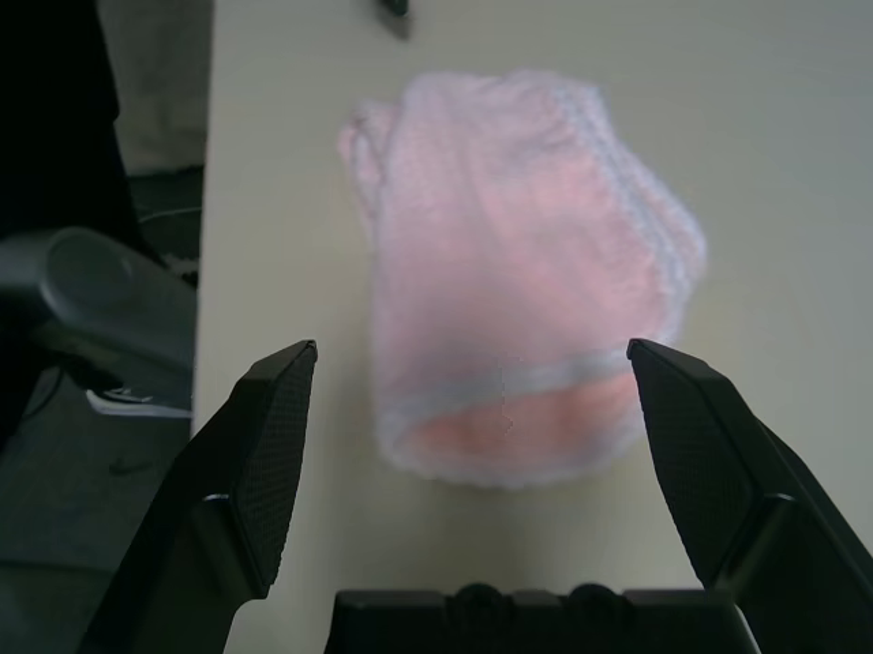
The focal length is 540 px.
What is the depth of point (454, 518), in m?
0.179
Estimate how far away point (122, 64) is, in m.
0.983
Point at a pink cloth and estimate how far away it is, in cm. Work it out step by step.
Pixel: (532, 248)
Opposite edges: (373, 293), (704, 251)
Size in the image = √((704 − 373)² + (293 − 251)²) = 334 px
True size ≈ 14.7 cm
Depth = focal length × true size / size in the image = 540 × 14.7 / 334 = 23.8 cm
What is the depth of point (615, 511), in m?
0.180
